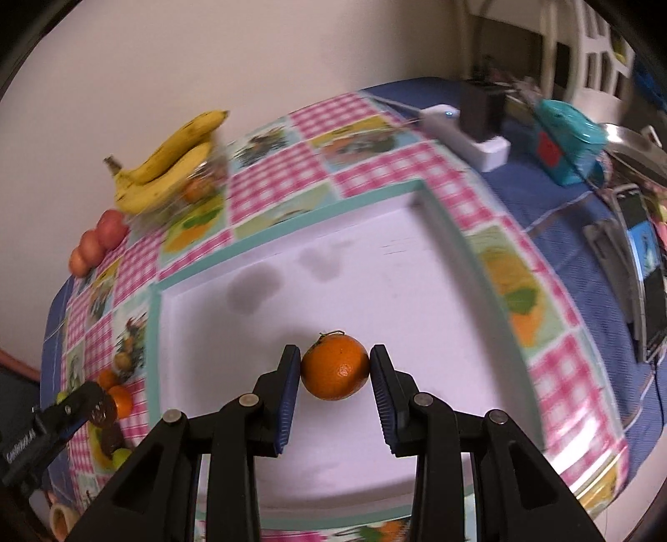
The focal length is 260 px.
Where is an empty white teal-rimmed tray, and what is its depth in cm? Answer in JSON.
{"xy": [375, 267], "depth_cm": 20.3}
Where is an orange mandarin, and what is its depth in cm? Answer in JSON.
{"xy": [336, 367], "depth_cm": 11.5}
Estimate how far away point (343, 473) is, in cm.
14.1
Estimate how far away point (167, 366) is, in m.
0.210
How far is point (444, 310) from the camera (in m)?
0.173
